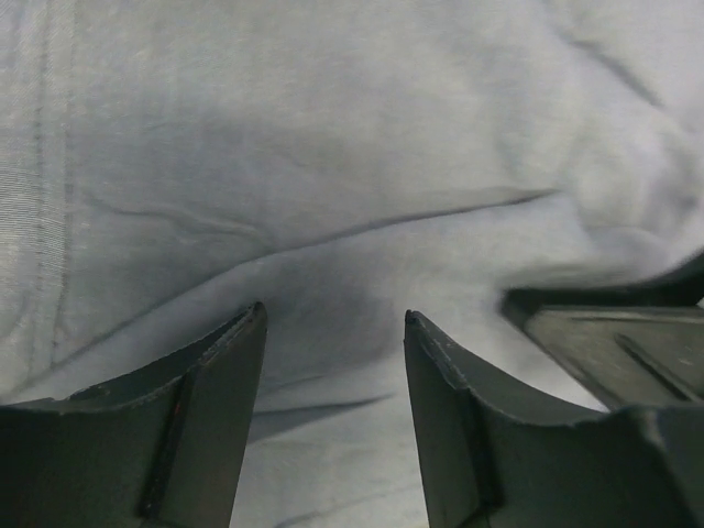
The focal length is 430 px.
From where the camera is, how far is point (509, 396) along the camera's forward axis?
0.076 meters

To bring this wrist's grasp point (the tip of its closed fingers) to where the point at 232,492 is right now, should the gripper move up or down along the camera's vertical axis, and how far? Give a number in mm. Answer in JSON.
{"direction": "down", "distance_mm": 42}

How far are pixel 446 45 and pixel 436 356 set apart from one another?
0.134 metres

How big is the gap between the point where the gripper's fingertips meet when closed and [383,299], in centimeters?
4.4

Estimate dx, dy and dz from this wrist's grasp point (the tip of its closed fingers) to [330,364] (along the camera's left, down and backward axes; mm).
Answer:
(2, 24, -32)

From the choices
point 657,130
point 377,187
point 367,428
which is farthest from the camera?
point 657,130

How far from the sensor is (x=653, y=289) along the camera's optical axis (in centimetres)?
21.4

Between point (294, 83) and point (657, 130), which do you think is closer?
point (294, 83)

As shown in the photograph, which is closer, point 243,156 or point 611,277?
point 243,156

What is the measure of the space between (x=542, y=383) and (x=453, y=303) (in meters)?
0.093

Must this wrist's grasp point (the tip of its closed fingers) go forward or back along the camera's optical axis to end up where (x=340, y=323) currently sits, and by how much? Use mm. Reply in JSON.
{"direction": "forward", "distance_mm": 31}

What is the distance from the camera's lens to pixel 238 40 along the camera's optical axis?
133mm

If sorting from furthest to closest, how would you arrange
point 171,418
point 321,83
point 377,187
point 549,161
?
1. point 549,161
2. point 377,187
3. point 321,83
4. point 171,418

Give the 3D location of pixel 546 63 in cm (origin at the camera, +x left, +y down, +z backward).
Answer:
(-9.5, -9.8, -20.6)

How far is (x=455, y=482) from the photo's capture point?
0.078 metres

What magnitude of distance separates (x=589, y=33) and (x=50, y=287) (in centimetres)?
26.1

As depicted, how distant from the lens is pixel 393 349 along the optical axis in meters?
0.192

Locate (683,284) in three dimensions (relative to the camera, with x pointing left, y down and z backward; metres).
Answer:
(-0.167, 0.009, -0.214)

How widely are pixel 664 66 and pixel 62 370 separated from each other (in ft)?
1.136

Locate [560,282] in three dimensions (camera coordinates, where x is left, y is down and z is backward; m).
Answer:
(-0.128, 0.009, -0.260)

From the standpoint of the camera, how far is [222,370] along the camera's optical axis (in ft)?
0.340

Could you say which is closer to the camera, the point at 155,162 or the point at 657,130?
the point at 155,162

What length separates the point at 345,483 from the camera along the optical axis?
0.658ft

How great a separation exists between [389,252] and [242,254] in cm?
6.5

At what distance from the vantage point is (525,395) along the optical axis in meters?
0.077

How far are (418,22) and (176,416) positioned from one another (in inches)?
6.29

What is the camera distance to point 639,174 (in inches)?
10.94
